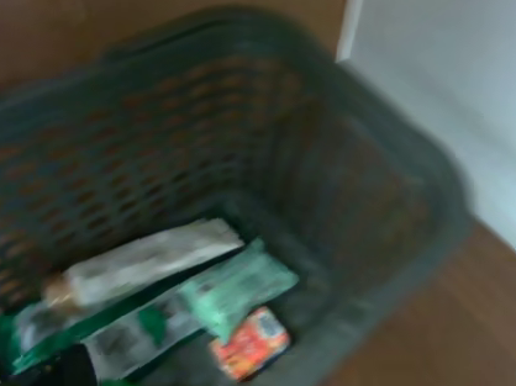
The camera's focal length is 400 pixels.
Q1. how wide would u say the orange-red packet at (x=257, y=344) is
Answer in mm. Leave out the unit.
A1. 48

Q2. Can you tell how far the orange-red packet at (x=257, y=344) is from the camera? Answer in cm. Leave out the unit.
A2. 45.3

